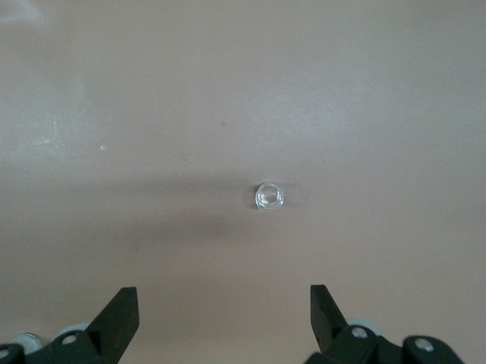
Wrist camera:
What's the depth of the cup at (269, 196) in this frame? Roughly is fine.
59 centimeters
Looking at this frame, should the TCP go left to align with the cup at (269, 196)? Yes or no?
no
